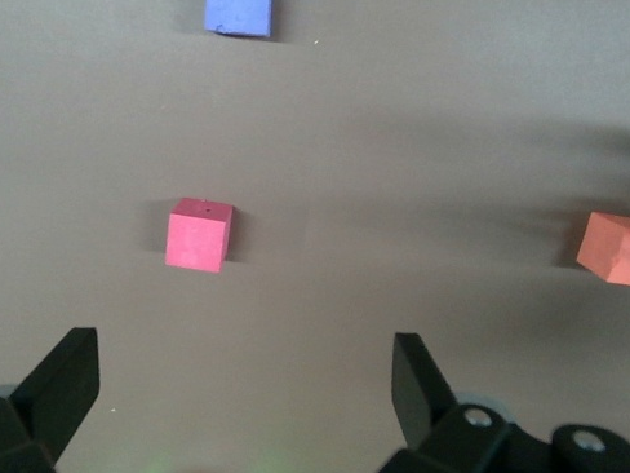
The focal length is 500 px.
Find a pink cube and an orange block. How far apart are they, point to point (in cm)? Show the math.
Pink cube: pixel (200, 222), depth ≈ 52.9 cm
Orange block: pixel (625, 250), depth ≈ 52.1 cm
Offset in the image plane ≈ 44.8 cm
Depth offset = 52.9 − 52.1 = 0.8 cm
Total distance = √(offset in the image plane² + depth offset²) = √(44.8² + 0.8²) = 44.8 cm
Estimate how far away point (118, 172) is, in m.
0.577
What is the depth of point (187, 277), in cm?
60.5
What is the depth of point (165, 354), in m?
0.630
